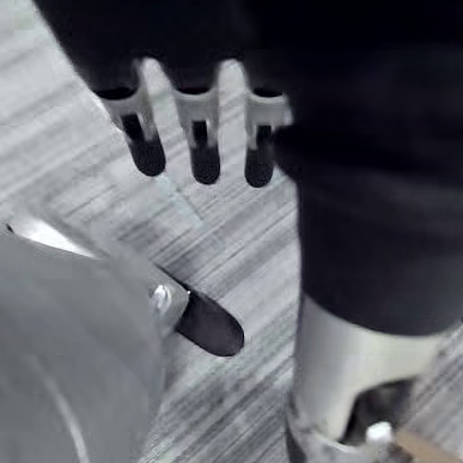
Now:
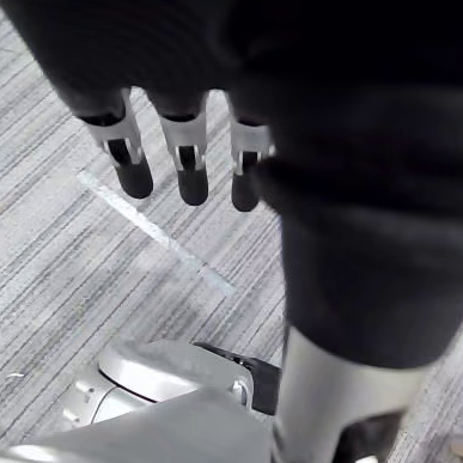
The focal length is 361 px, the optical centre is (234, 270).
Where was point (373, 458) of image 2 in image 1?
on the gripper
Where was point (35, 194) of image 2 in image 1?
[20, 72]
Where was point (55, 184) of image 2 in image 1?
[43, 68]
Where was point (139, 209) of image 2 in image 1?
hidden
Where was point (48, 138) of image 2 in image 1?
hidden
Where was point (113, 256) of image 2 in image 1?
[86, 157]
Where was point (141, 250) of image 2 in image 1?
[117, 159]
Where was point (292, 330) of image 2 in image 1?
on the gripper
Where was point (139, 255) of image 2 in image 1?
[114, 163]
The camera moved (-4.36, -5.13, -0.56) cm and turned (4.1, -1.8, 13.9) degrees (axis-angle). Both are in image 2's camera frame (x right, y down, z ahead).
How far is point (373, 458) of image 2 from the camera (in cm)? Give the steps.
Match in image 1: it moves with the camera, so can't triangulate
Estimated depth: about 7.5 cm
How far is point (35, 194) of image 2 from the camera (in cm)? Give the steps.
Match in image 1: (20, 72)
Lens distortion: small
With the camera's turn undone = (20, 72) rotated by (-4.1, 1.8, -13.9) degrees = (5, 160)
Shift in y = 160 - 194 = -34 px
Pixels from centre = 160 - 270 = -110 px
Depth = (focal length * move down - pixels from centre * move ahead) / shift = (361 * (-5.13) - (-110) * (-0.56)) / (-34) = (-1851.93 - 61.6) / (-34) = -1913.53 / (-34) = 56.3 cm
